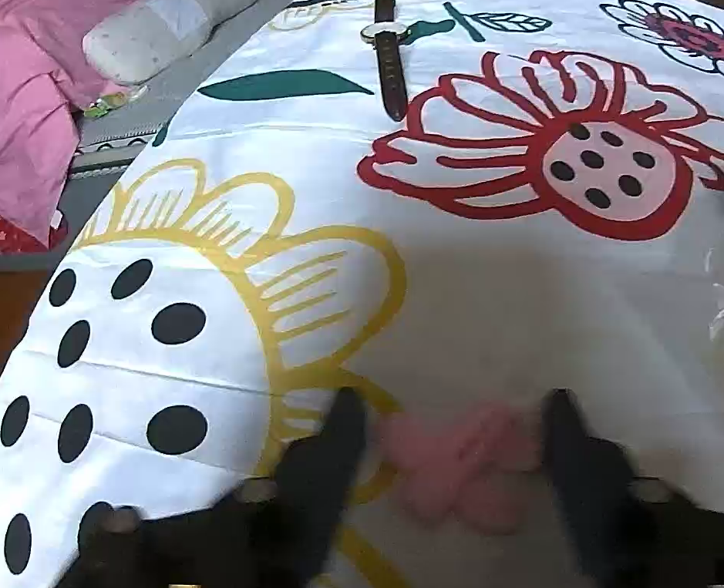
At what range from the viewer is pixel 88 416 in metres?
0.137

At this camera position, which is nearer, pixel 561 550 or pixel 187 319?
pixel 561 550

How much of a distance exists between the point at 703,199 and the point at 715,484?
12.5 cm

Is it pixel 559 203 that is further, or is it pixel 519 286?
pixel 559 203

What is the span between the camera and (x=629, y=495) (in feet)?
0.231

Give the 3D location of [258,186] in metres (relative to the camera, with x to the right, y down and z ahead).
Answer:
(-0.045, -0.045, 0.195)

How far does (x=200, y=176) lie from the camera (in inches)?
8.11

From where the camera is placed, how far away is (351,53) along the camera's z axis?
26.8 cm

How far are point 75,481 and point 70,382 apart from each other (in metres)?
0.037

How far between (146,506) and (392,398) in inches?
3.14

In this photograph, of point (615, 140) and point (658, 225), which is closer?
point (658, 225)

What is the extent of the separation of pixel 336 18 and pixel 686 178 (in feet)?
0.889

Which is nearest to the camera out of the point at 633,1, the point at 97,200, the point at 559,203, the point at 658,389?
the point at 658,389

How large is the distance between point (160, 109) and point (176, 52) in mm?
282

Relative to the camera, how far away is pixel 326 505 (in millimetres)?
83

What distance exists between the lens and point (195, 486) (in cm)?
12.1

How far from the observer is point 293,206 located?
0.185 meters

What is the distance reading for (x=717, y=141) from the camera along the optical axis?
0.606ft

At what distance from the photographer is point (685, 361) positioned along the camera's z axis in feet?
0.400

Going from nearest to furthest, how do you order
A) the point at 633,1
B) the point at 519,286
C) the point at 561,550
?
1. the point at 561,550
2. the point at 519,286
3. the point at 633,1

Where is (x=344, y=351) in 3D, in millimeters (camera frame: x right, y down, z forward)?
(-6, 17, 142)

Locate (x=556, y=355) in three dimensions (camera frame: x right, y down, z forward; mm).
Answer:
(57, 19, 131)

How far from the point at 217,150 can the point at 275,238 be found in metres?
0.075
